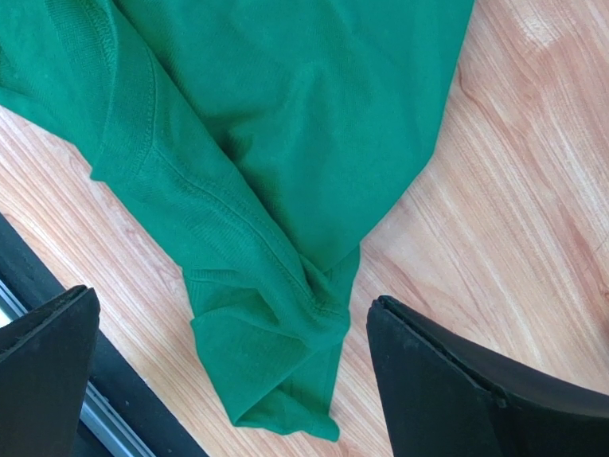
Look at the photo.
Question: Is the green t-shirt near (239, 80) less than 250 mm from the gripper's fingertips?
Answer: yes

